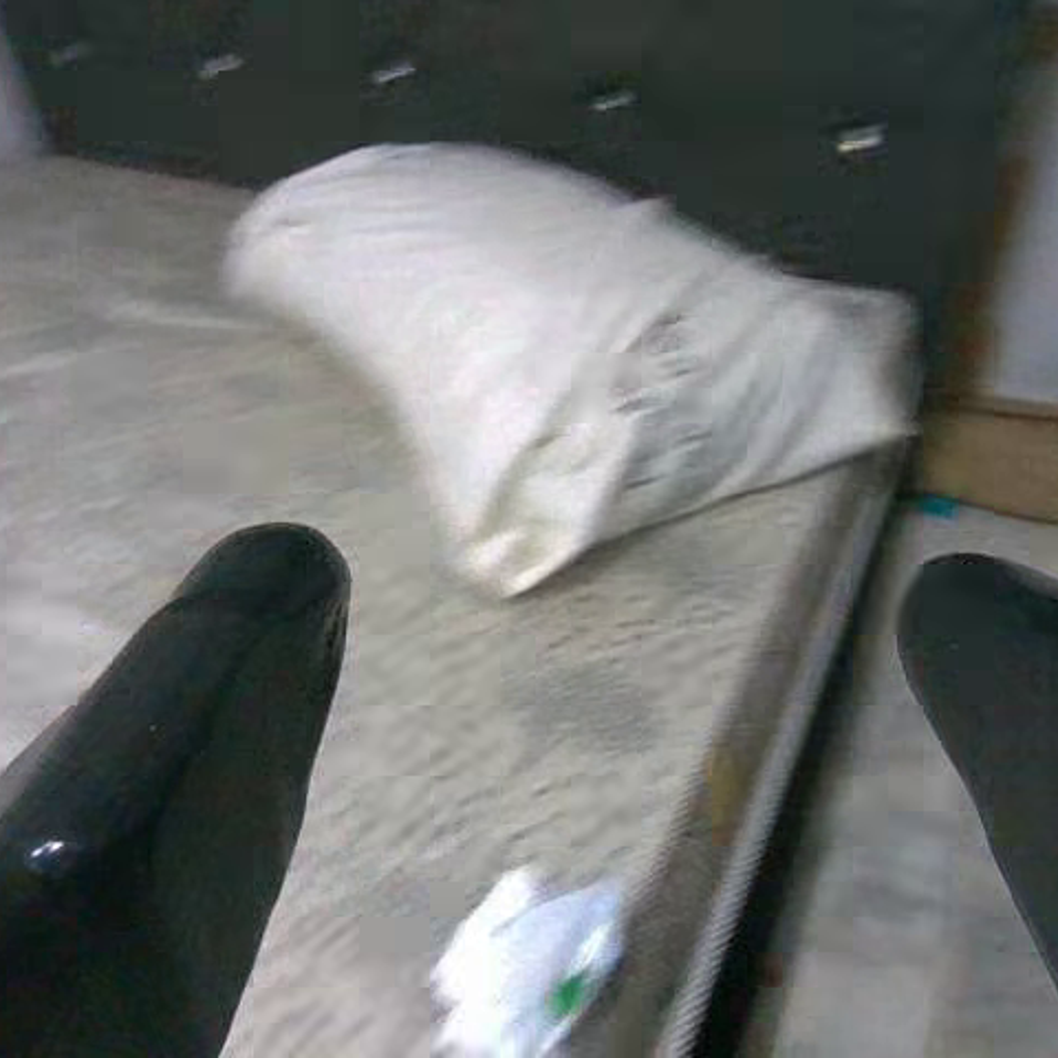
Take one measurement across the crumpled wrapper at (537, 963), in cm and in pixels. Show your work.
True size: about 8.6 cm
Edges: (437, 963), (618, 963)
Apparent size = 618 - 437 = 181 px
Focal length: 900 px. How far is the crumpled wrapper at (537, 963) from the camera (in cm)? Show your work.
Distance = focal length * true size / apparent size = 900 * 8.6 / 181 = 42.8 cm
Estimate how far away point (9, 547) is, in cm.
69.1
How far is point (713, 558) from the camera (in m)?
0.667
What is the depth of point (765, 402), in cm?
69.0
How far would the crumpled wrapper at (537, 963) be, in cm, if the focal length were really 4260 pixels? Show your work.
Distance = focal length * true size / apparent size = 4260 * 8.6 / 181 = 202.4 cm
